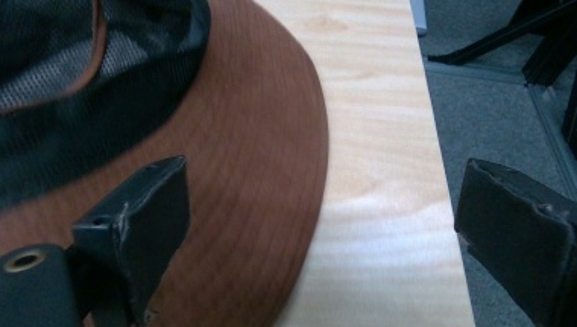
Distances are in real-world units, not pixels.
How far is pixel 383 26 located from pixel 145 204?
0.925 ft

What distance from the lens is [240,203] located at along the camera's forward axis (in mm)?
169

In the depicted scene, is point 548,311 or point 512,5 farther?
point 512,5

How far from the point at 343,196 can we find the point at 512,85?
126.4cm

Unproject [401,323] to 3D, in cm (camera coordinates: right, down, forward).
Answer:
(5.3, 7.4, 15.4)

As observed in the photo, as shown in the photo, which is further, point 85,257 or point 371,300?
point 371,300

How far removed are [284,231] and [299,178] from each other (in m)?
0.03

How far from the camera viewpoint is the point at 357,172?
0.20 m

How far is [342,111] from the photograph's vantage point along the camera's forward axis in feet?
0.76

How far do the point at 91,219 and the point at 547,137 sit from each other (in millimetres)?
1286

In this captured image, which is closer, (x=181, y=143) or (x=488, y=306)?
(x=181, y=143)

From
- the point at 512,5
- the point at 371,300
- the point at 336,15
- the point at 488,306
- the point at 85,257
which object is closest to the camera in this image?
the point at 85,257

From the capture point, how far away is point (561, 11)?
0.99m

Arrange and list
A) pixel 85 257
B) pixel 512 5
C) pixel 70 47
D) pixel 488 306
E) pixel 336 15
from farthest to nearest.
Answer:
pixel 512 5 > pixel 488 306 > pixel 336 15 > pixel 70 47 > pixel 85 257

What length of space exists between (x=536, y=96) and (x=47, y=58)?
4.519 feet

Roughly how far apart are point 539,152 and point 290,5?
102.7 centimetres

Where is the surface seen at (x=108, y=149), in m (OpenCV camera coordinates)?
(-0.097, -0.007, 0.178)

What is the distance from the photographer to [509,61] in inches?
48.60

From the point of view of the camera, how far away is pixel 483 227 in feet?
0.27

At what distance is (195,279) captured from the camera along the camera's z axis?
0.492ft

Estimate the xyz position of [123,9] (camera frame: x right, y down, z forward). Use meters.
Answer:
(-0.110, -0.103, 0.218)

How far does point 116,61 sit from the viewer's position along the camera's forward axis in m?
0.21

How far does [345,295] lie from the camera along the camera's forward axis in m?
0.16
